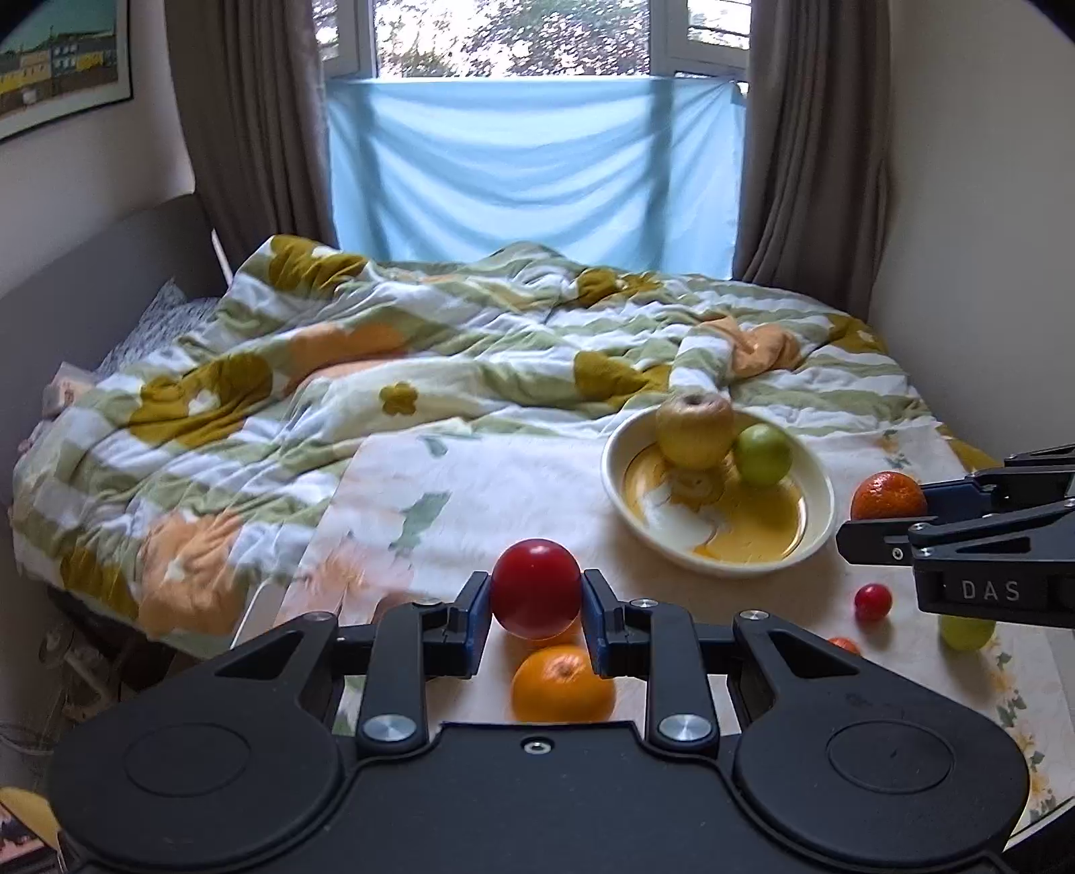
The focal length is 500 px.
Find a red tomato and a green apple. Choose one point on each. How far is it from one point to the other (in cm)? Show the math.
Red tomato: at (535, 596), depth: about 13.0 cm
Green apple: at (696, 426), depth: about 38.2 cm
Difference in the image plane: about 14.3 cm
Depth difference = 38.2 - 13.0 = 25.2 cm
Distance = sqrt(difference in the image plane^2 + depth difference^2) = sqrt(14.3^2 + 25.2^2) = 29.0 cm
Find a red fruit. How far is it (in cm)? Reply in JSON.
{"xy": [871, 599], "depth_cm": 29.2}
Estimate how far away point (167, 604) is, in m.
0.539
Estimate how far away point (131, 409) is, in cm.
68.6
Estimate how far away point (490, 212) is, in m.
1.405
